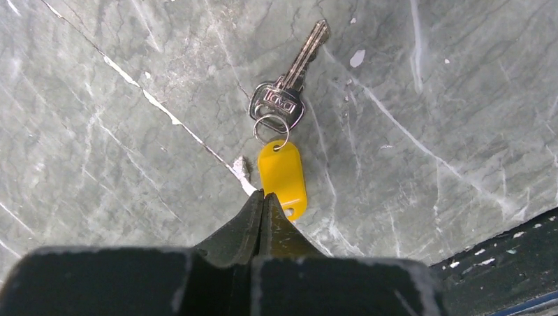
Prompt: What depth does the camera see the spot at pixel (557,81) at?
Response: About 13.0 cm.

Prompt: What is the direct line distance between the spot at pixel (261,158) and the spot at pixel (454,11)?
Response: About 10.4 cm.

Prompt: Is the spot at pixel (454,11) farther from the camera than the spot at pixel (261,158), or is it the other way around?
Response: The spot at pixel (261,158).

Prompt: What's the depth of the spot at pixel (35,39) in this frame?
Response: About 13.9 cm.

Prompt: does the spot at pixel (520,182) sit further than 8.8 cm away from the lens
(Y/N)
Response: Y.

